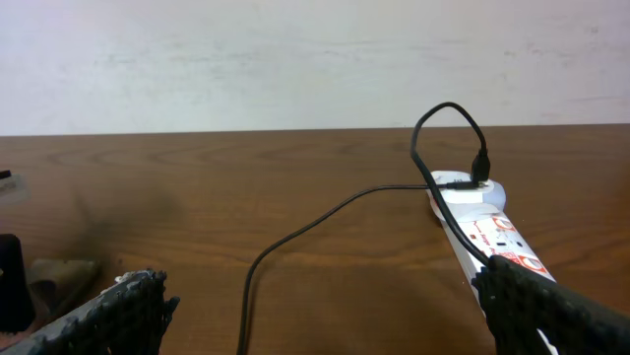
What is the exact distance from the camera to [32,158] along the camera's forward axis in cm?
55.6

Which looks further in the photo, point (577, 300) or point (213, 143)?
point (213, 143)

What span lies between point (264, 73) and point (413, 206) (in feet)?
1.107

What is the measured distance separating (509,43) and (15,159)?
0.860 m

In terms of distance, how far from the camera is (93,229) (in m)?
0.383

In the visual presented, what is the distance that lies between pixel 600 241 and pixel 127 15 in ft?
2.334

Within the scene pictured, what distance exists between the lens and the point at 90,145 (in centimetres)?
58.9

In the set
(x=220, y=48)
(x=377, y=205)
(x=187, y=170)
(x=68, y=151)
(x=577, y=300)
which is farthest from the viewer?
(x=68, y=151)

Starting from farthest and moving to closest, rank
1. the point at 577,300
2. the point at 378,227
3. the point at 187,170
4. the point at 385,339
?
the point at 187,170, the point at 378,227, the point at 385,339, the point at 577,300

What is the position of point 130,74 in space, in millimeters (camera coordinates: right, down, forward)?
(-326, -182, 570)

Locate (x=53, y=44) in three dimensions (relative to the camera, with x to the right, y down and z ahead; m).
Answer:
(-0.453, -0.230, 0.554)

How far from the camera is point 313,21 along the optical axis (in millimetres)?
502

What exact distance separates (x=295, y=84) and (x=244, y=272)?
352mm

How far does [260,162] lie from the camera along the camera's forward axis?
504mm

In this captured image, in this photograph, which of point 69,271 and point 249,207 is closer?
point 69,271

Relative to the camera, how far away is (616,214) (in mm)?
359

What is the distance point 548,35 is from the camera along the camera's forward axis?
19.90 inches

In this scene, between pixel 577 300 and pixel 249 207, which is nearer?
pixel 577 300

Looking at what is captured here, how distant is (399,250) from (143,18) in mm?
532

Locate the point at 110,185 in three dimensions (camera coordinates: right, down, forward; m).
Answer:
(-0.295, 0.014, 0.465)

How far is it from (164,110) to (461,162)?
52.6cm

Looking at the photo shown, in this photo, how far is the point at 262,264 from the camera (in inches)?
12.67

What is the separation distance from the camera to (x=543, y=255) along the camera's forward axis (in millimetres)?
312
